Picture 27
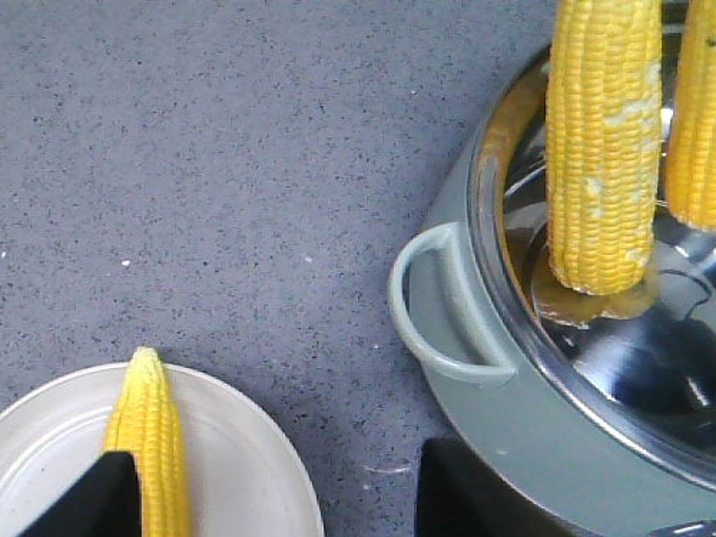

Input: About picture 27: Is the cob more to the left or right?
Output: right
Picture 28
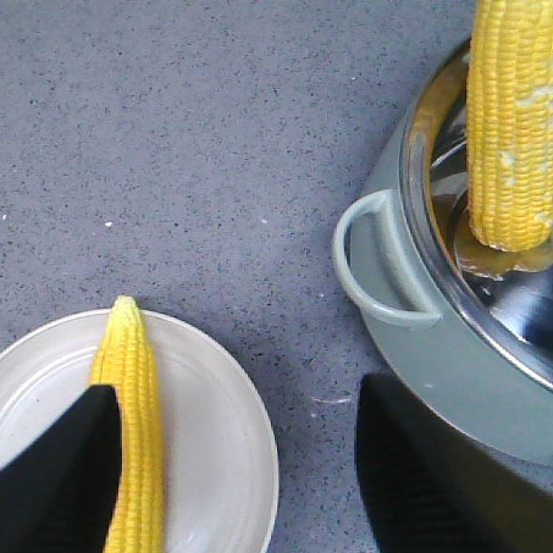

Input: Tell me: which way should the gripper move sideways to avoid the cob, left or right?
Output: left
